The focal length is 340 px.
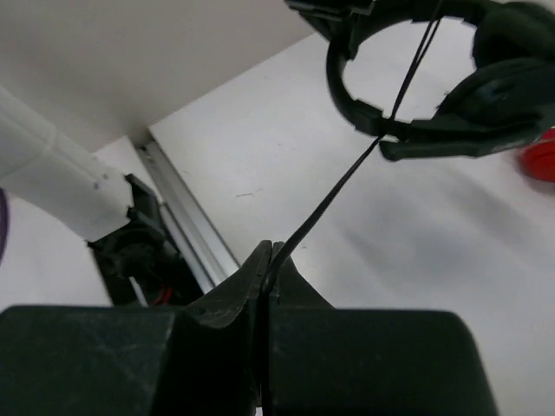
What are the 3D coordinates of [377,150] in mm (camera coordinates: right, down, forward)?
(141, -84, 519)

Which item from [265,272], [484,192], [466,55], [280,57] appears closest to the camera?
[265,272]

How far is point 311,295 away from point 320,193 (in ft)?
1.348

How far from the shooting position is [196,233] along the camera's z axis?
0.498 meters

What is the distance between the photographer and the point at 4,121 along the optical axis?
0.234 m

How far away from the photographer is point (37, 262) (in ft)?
1.678

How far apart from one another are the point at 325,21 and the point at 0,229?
23.33 inches

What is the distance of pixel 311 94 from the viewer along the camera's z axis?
2.009 ft

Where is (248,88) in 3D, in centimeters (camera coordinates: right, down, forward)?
(-7.0, -22.3, 64.9)

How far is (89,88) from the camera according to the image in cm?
53.4

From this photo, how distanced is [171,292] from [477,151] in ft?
1.235

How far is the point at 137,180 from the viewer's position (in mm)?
375

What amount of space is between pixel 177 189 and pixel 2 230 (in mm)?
293

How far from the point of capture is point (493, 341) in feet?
1.170

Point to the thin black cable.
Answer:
(347,173)

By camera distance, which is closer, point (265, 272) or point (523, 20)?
point (265, 272)

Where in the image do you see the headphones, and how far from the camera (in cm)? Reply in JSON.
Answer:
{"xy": [486, 104], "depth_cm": 23.5}

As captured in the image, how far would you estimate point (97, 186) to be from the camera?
303mm

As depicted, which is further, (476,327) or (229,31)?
(229,31)
